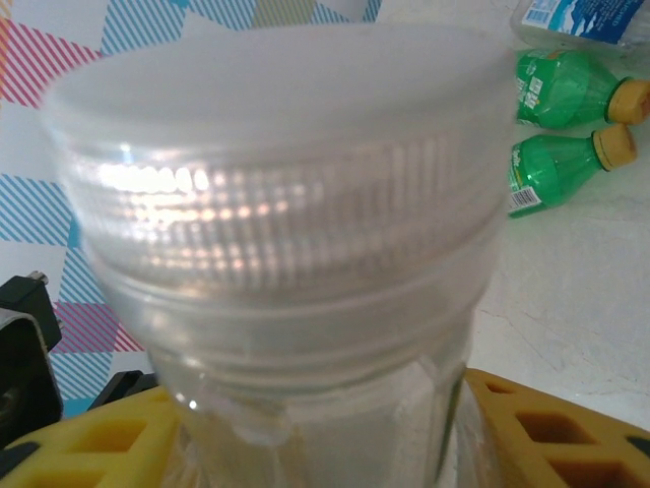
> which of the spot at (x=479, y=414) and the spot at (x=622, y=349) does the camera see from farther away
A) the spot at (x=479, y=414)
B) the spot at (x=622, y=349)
B) the spot at (x=622, y=349)
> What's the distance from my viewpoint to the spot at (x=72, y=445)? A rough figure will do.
6cm.
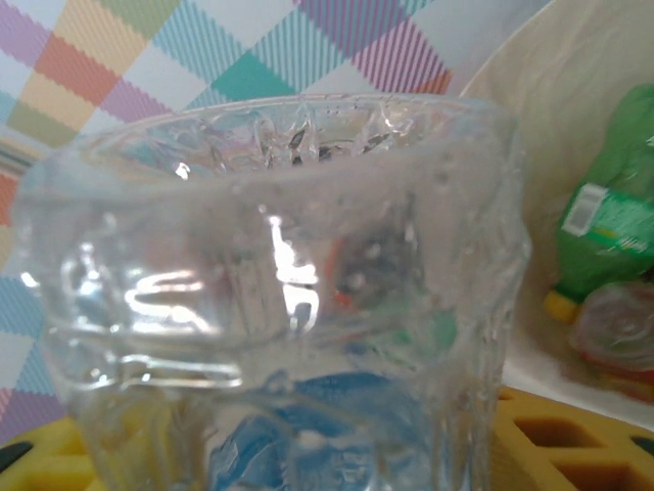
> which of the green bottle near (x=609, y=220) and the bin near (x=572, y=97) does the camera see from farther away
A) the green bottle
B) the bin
B) the bin
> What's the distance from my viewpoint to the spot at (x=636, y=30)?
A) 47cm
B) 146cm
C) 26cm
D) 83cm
C) 26cm
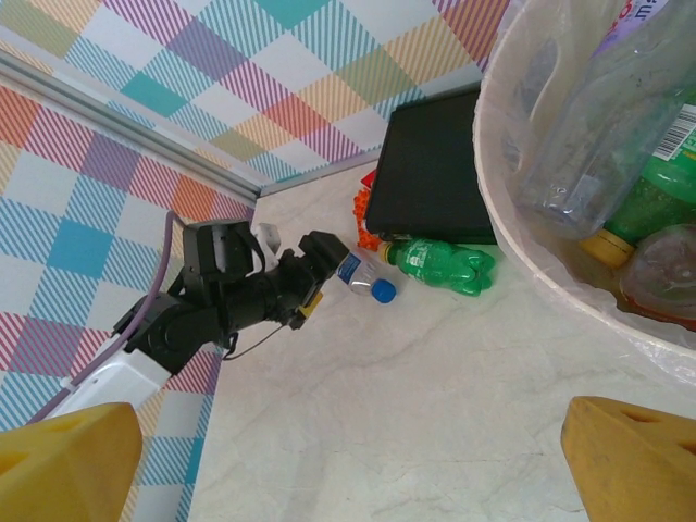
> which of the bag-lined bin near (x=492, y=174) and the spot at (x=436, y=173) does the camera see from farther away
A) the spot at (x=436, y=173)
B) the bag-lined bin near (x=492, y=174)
A) the spot at (x=436, y=173)
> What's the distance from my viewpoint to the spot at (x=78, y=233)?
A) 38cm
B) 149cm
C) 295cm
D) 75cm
D) 75cm
